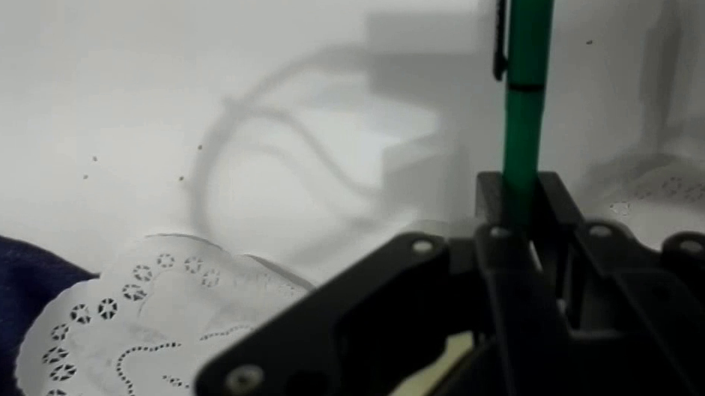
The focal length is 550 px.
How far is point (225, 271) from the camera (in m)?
0.37
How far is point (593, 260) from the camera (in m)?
0.12
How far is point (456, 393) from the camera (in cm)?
8.4
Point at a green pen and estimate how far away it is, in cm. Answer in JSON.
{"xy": [523, 66], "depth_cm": 14.6}
